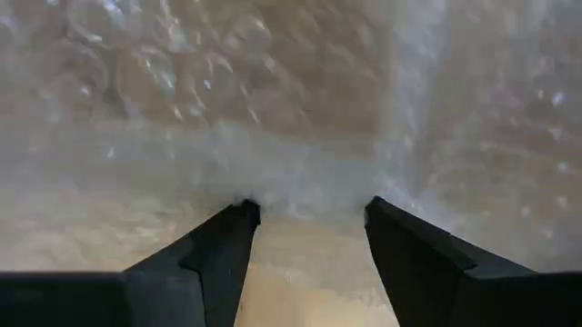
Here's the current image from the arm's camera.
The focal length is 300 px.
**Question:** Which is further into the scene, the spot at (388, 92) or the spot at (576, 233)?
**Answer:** The spot at (576, 233)

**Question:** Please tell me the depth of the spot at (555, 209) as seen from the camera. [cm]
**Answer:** 11.2cm

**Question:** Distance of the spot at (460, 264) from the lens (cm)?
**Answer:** 6.1cm

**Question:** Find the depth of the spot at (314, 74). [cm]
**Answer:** 8.7cm

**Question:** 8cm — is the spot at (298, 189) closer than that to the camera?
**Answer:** No

